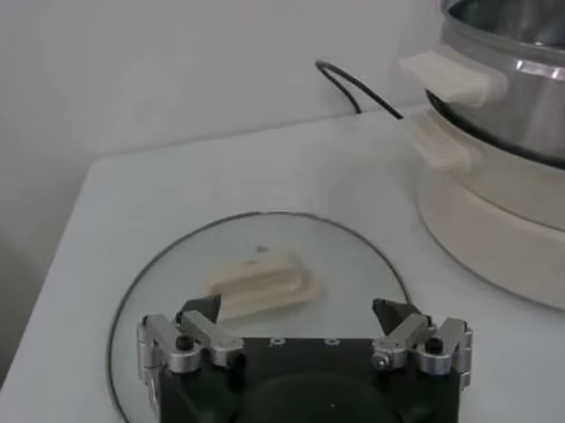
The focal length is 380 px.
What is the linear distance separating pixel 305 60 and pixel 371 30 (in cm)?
11.0

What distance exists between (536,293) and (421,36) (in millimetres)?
448

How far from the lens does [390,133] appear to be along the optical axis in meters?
0.605

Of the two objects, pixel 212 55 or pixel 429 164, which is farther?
pixel 212 55

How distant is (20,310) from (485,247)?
846mm

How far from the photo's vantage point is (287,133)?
624mm

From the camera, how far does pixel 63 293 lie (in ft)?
1.302

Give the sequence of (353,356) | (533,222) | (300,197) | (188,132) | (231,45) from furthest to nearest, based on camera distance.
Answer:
1. (188,132)
2. (231,45)
3. (300,197)
4. (533,222)
5. (353,356)

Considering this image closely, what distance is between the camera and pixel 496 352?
31.5 centimetres

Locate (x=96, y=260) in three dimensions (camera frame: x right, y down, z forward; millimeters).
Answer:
(-214, 56, 430)

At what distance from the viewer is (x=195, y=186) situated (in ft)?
1.715

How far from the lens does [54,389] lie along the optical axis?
12.55 inches

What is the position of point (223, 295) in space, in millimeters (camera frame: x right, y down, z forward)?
(-51, 73, 325)

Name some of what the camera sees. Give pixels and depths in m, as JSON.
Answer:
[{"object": "cream handle", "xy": [259, 283], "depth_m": 0.324}]

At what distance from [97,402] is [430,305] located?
0.304m

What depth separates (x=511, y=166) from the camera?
29.0 cm

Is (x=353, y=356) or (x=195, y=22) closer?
(x=353, y=356)

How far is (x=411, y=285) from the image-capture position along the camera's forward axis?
374 mm
